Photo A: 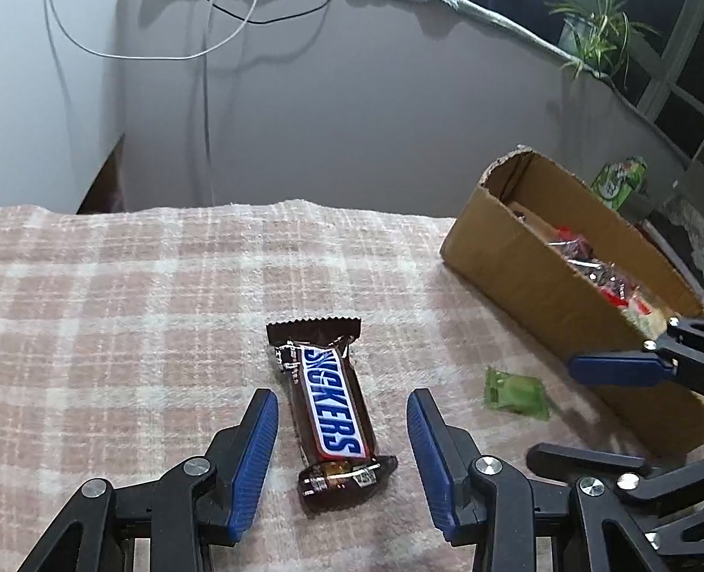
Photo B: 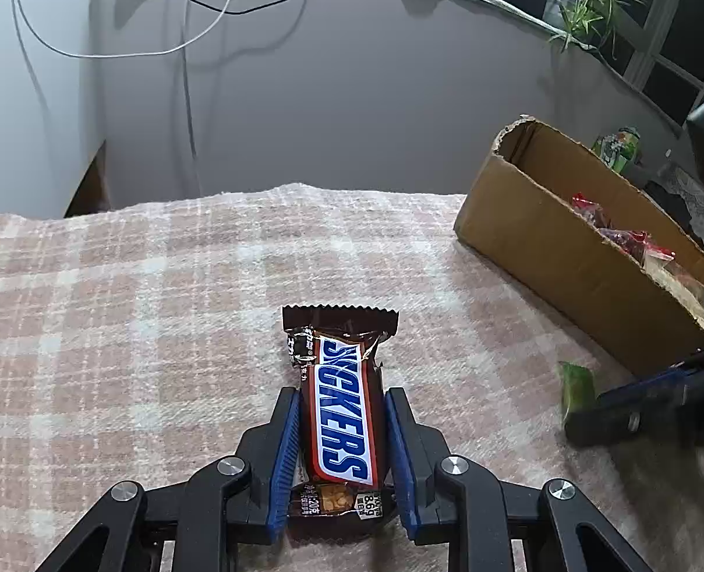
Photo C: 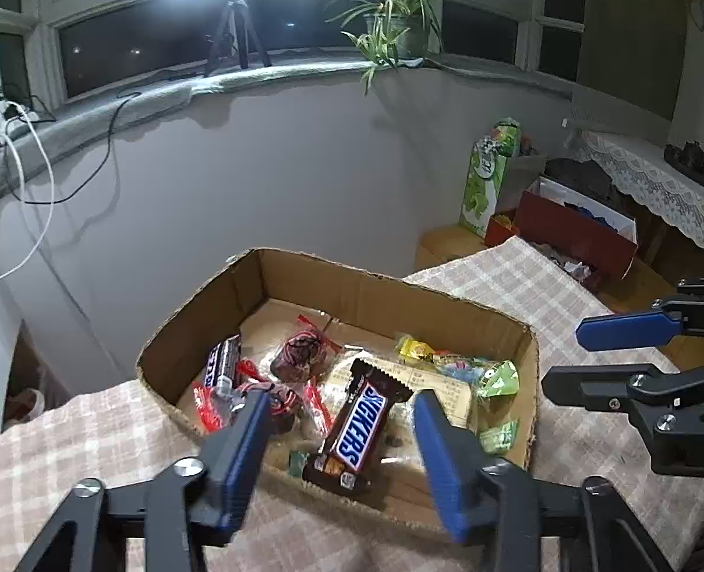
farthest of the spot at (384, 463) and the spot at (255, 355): The spot at (255, 355).
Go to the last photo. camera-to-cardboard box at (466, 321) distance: 27.7 cm.
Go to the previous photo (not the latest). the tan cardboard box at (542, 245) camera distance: 17.6 cm.
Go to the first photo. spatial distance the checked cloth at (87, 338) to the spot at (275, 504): 11.5 cm.
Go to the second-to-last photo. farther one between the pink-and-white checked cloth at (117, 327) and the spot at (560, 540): The pink-and-white checked cloth at (117, 327).
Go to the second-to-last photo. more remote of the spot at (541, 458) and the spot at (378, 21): The spot at (378, 21).
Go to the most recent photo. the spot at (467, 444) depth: 8.3 cm.
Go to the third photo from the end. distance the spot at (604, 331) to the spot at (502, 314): 7.1 cm.
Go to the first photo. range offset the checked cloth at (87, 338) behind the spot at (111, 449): 2.6 cm.
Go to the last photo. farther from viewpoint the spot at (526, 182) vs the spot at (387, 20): The spot at (526, 182).
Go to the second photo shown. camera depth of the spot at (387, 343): 15.3 cm.
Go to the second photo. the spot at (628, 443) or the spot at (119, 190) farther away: The spot at (119, 190).
